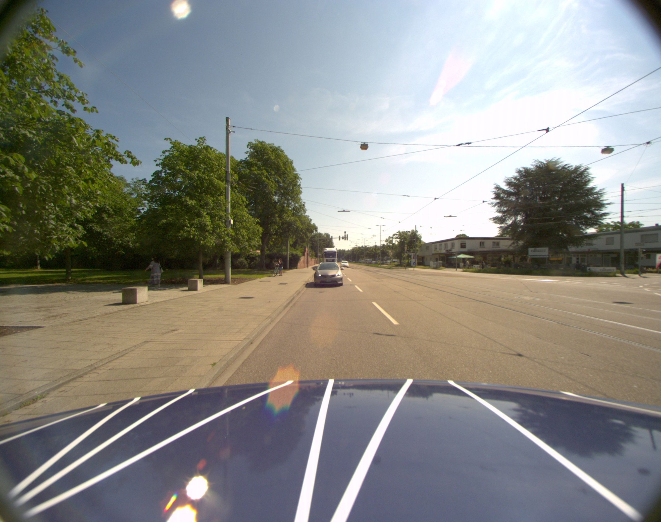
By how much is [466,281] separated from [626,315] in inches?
467

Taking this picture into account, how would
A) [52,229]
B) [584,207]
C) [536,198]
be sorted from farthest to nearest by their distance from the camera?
1. [536,198]
2. [584,207]
3. [52,229]

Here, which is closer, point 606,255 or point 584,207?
point 584,207

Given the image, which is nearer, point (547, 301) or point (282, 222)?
point (547, 301)

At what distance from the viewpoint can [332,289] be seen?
45.0ft

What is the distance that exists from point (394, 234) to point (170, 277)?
66.9 meters

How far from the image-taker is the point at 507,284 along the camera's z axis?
54.4 ft

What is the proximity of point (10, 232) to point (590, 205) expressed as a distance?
52.1 meters

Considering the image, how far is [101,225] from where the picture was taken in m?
14.9

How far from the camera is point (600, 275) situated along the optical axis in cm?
2822

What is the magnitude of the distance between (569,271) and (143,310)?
46043 millimetres

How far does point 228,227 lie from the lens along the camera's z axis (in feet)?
46.0

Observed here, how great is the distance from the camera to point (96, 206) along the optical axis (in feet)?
43.1

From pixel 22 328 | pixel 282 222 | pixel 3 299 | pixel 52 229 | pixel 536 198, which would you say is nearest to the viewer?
pixel 22 328

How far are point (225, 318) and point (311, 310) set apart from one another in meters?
2.70

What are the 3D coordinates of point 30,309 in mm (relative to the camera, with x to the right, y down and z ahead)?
(-9026, 1371, 6951)

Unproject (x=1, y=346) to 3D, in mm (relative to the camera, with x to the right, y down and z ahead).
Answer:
(-5855, 1464, 4112)

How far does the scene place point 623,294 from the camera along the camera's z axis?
11.9 meters

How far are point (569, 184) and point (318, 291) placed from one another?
154 ft

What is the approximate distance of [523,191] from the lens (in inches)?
1537

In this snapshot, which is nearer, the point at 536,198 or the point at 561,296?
the point at 561,296

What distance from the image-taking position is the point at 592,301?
9827mm

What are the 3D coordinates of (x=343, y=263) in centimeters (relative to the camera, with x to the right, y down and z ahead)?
(252, -3, 5110)
